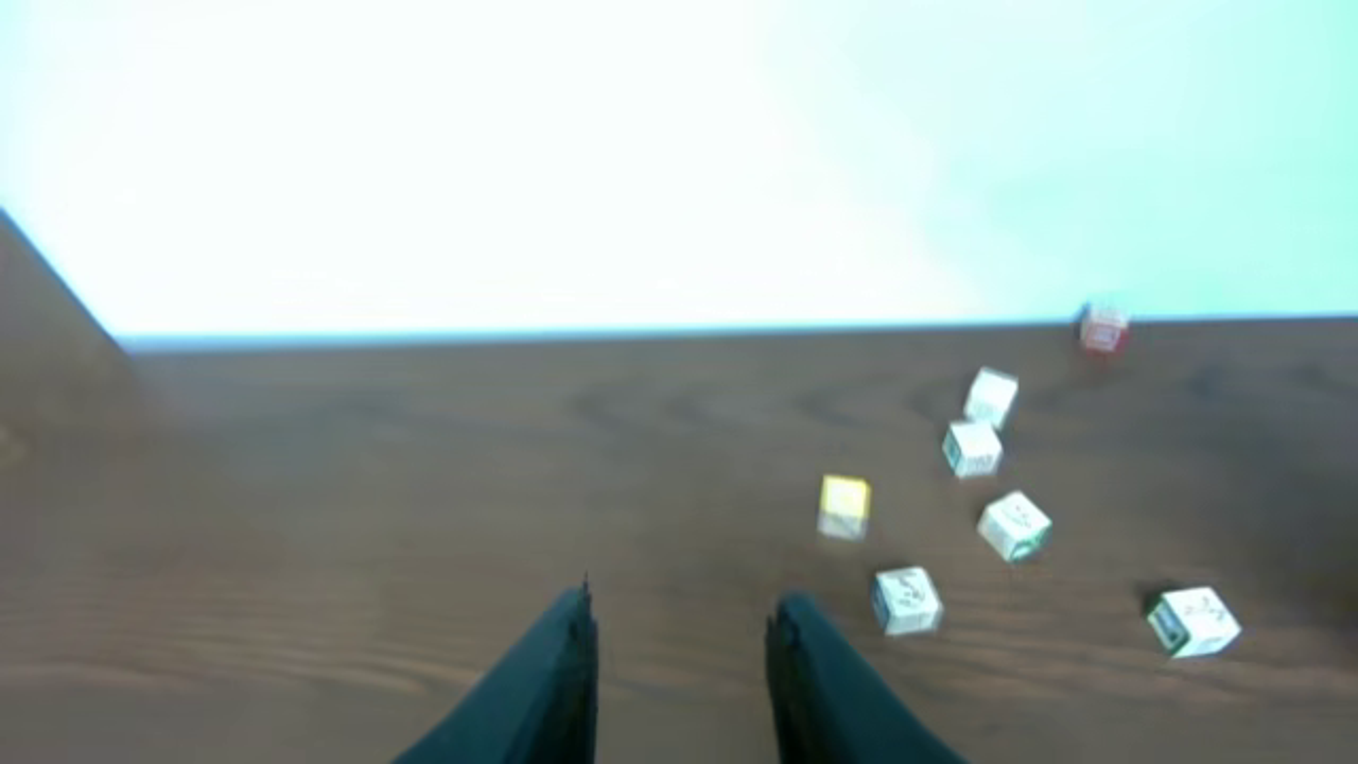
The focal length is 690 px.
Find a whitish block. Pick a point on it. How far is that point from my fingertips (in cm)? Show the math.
Where the fingertips would meet: at (677, 627), depth ≈ 9.5 cm
Whitish block: at (1191, 618), depth ≈ 41.0 cm
Forward = object depth - fingertip depth = 41.0 - 9.5 = 31.5 cm
Right of the fingertips ≈ 30.6 cm
Down from the fingertips ≈ 10.8 cm
Total distance = sqrt(forward^2 + right^2 + down^2) = sqrt(31.5^2 + 30.6^2 + 10.8^2) = 45.2 cm
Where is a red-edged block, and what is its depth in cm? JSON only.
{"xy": [1106, 321], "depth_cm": 60.8}
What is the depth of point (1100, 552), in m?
0.481
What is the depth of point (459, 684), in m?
0.446
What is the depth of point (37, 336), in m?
0.647
